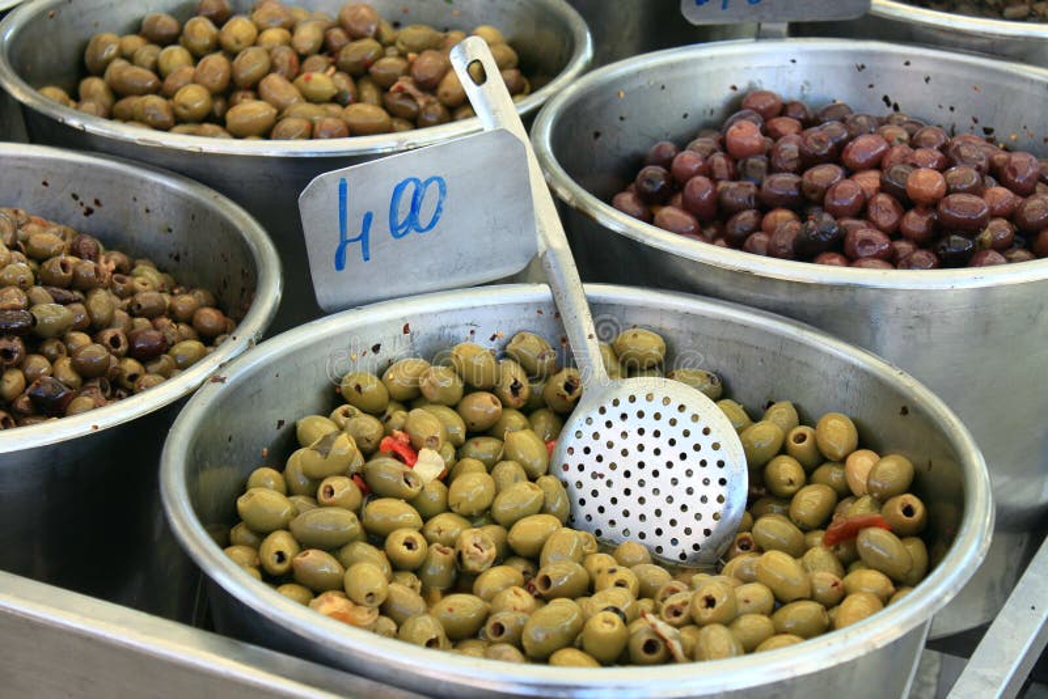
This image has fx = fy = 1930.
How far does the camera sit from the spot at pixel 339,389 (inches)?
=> 29.8 inches.
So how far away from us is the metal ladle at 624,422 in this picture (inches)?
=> 28.8 inches.
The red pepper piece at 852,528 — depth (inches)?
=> 27.6 inches.
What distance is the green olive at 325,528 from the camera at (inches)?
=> 27.1 inches.
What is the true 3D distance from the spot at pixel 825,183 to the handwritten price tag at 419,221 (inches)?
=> 9.1 inches.
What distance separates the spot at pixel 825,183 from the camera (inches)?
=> 35.1 inches.
